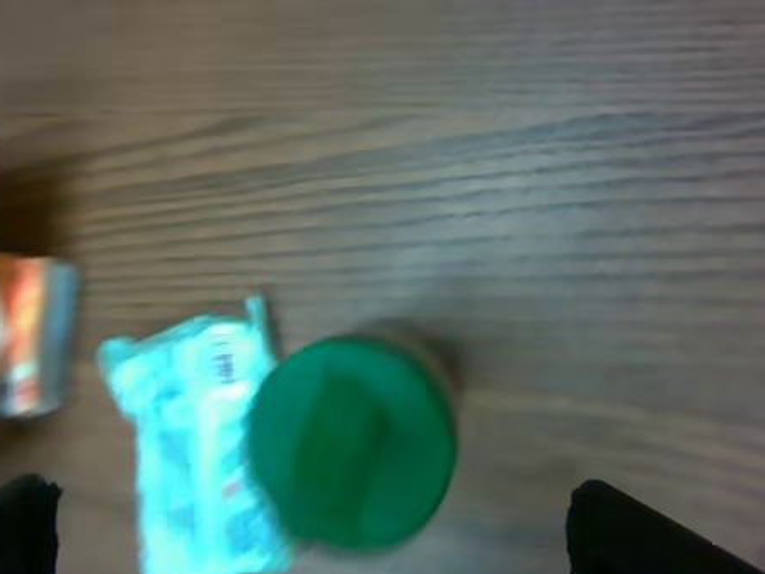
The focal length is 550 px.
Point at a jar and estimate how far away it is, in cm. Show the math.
Location: (353, 443)
Edge pixels: (249, 441), (457, 441)
Apparent size = 457 - 249 = 208 px
Physical size: about 6.5 cm
Depth = focal length * physical size / apparent size = 550 * 6.5 / 208 = 17.2 cm
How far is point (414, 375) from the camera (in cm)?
16.5
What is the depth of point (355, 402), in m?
0.17
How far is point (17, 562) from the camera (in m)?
0.08
